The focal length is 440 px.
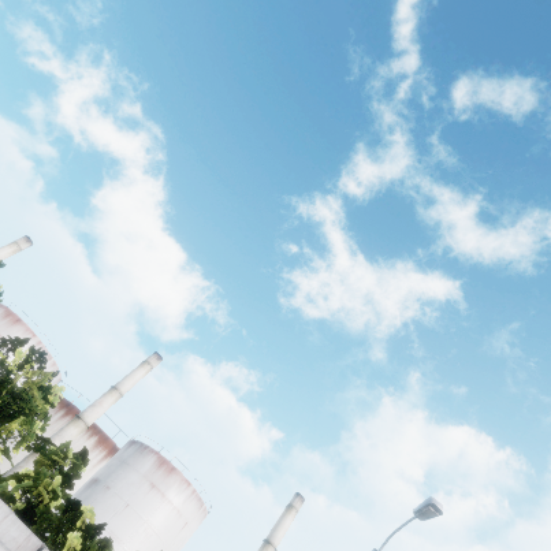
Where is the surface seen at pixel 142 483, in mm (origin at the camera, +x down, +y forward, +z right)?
(22391, 47499, -14127)

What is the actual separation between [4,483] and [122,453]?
27331 mm

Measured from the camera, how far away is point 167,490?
47.8m

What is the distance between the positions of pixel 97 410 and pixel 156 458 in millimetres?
8472

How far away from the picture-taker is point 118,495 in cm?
4634

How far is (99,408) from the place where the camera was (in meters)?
49.9

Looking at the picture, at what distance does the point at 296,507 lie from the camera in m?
52.9

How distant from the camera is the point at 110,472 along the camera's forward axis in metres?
49.0

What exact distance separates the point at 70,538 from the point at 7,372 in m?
8.43

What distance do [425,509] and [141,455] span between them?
4440 centimetres

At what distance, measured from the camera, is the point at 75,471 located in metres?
26.9

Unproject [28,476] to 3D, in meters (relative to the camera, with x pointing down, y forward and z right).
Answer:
(11.49, 25.48, -14.02)

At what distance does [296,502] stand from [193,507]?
12506mm

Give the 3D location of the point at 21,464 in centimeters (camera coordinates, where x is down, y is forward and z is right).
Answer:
(1881, 4447, -2513)

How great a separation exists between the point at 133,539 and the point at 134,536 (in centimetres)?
25

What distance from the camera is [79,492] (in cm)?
4817

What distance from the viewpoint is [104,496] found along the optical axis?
46.3m

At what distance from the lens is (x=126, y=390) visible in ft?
172
